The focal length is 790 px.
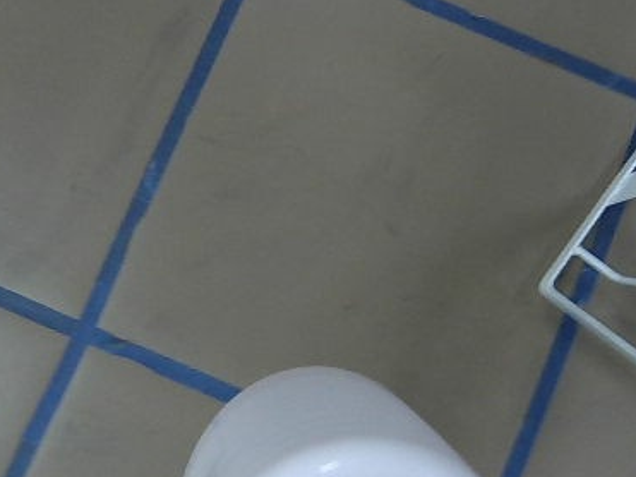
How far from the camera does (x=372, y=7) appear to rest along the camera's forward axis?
442 mm

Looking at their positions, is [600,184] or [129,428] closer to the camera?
[129,428]

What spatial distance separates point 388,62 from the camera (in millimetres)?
439

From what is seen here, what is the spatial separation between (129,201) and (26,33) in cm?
10.9

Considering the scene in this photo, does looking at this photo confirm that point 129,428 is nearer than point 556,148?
Yes

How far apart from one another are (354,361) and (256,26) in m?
0.19

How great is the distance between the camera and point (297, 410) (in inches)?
6.75

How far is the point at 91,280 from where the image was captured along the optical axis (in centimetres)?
41.9

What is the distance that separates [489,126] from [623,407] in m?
0.17

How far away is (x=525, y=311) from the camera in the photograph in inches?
16.94

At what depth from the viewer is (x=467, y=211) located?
0.43 metres

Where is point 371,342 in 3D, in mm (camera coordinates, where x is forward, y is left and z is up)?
(424, -28, -55)

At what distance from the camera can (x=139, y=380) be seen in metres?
0.41

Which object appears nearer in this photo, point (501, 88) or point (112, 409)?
point (112, 409)

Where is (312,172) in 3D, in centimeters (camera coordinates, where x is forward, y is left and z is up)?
(43.1, 0.3, 3.6)

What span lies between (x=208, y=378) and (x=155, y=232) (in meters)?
0.08

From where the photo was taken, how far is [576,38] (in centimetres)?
44.7

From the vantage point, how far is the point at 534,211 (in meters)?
0.44

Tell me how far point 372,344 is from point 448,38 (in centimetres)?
17.4

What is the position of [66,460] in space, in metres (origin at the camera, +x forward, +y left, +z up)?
(0.409, 0.131, -0.116)

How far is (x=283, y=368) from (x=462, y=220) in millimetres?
125
